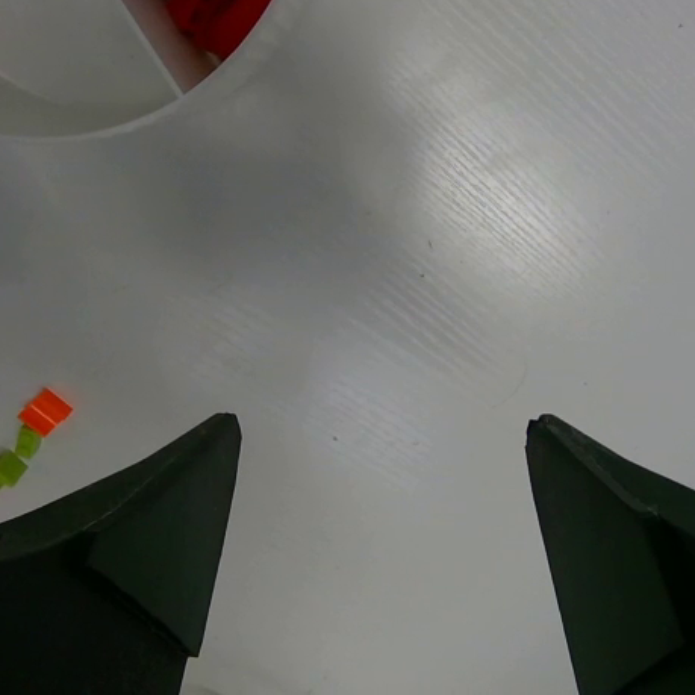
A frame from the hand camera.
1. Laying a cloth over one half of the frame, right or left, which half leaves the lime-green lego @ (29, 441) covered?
left
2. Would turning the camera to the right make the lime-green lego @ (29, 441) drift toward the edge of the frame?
yes
